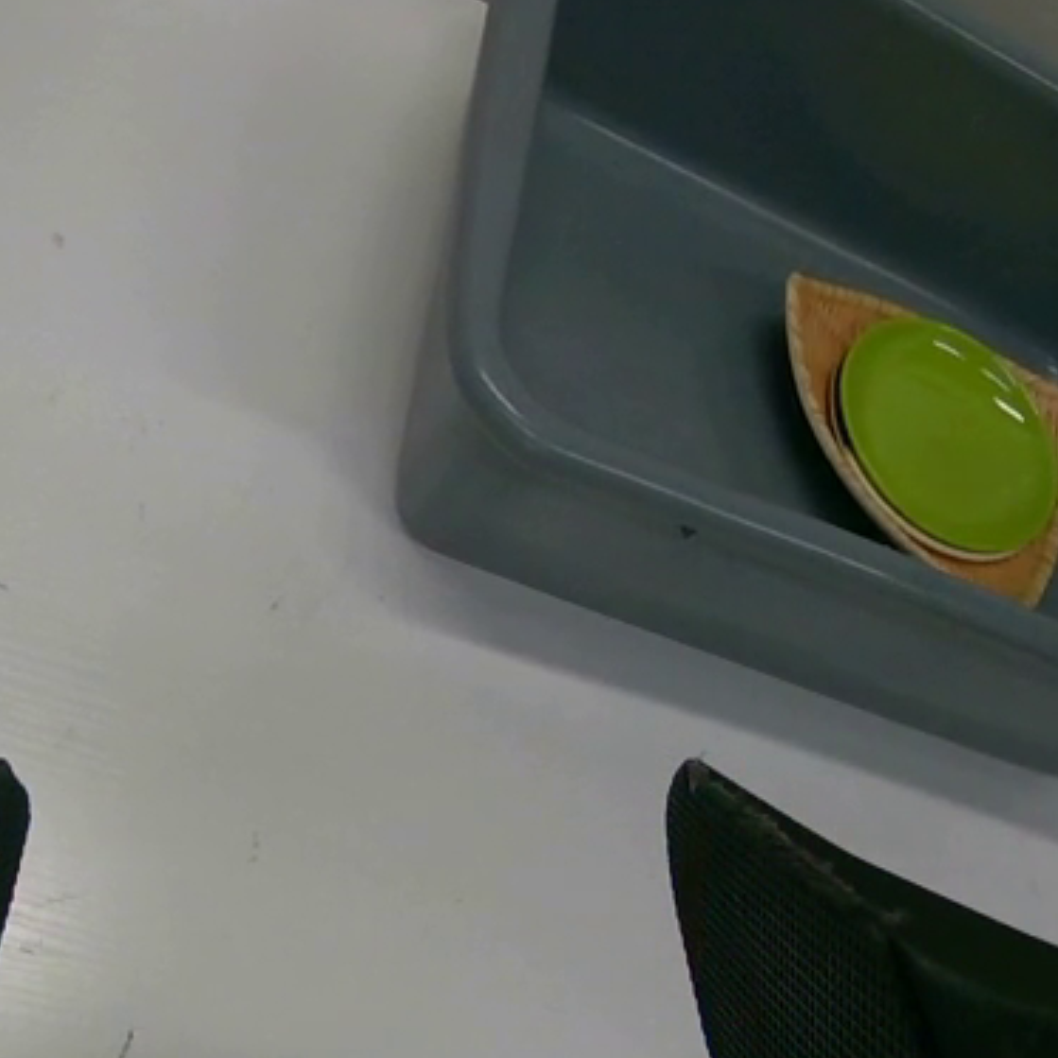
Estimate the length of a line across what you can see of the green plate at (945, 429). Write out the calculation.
Real size ≈ 14.8 cm
Edges: (856, 343), (1043, 529)
Size in pixels = √((1043 − 856)² + (529 − 343)²) = 264 px
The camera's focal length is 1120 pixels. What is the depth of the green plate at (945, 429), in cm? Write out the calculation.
Distance = focal length × real size ÷ size in pixels = 1120 × 14.8 ÷ 264 = 62.8 cm
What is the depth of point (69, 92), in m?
0.524
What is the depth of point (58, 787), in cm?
42.0
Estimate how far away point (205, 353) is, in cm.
50.5
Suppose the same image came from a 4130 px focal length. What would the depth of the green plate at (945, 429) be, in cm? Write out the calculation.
Distance = focal length × real size ÷ size in pixels = 4130 × 14.8 ÷ 264 = 231.5 cm
